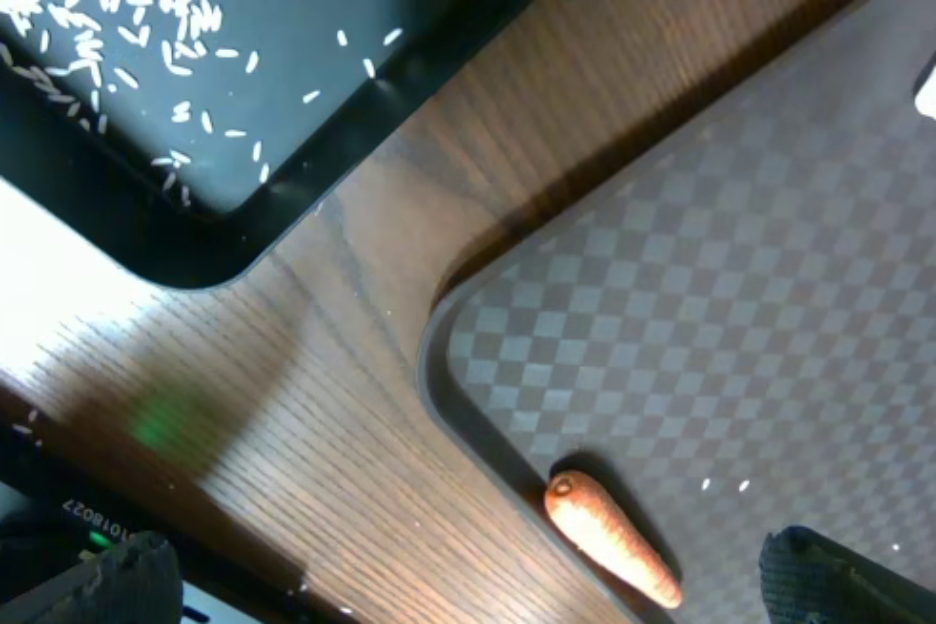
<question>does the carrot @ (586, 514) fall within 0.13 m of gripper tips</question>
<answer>no</answer>
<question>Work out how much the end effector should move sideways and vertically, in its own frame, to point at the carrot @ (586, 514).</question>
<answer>right: 0.056 m, down: 0.124 m</answer>
